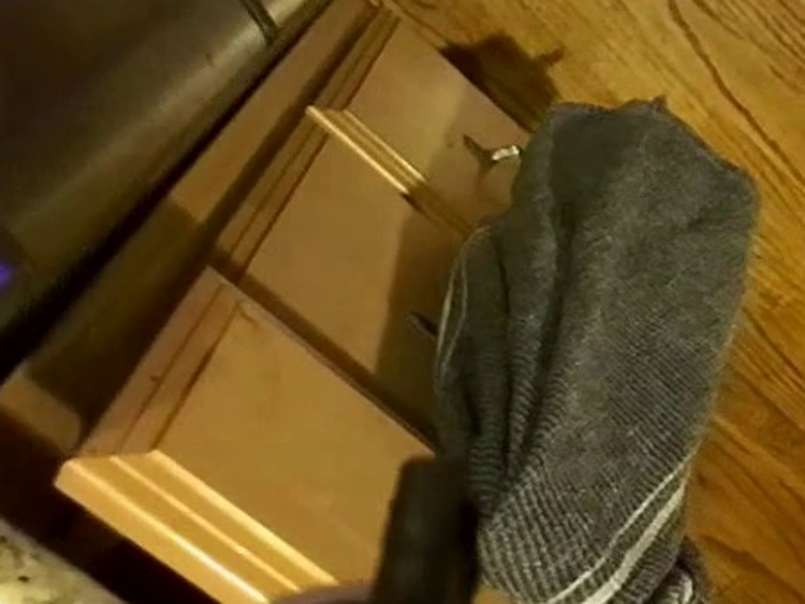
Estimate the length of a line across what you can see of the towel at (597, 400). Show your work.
True span: about 12.2 cm
Edges: (438, 381), (711, 414)
Span in pixels = sqrt((711 - 438)^2 + (414 - 381)^2) = 275 px
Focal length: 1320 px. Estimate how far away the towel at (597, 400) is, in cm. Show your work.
Depth = focal length * true span / span in pixels = 1320 * 12.2 / 275 = 58.6 cm
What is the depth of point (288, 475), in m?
0.434
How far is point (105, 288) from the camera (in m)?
0.458
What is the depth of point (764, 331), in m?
1.320
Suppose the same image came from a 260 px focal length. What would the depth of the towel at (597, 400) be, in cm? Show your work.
Depth = focal length * true span / span in pixels = 260 * 12.2 / 275 = 11.5 cm
